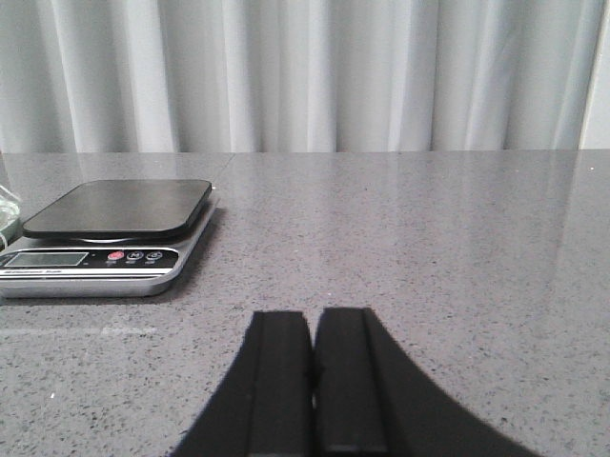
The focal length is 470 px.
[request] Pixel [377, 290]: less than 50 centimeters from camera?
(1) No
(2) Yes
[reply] 2
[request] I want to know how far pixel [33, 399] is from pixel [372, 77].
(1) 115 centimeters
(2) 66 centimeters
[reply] 2
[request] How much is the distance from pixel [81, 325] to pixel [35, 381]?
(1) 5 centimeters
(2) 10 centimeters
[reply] 1
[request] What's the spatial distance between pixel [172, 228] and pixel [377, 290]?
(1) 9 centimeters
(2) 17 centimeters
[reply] 2
